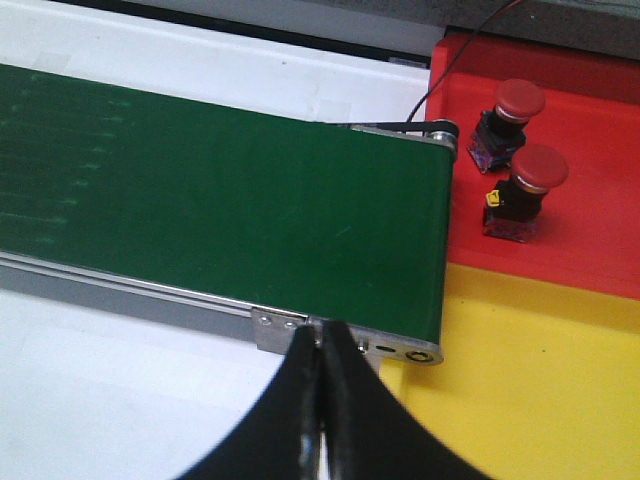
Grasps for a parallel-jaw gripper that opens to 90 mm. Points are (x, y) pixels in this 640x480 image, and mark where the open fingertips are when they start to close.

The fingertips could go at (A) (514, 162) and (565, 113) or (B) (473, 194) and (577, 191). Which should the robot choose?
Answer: B

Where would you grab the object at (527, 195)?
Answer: [[488, 169], [562, 209]]

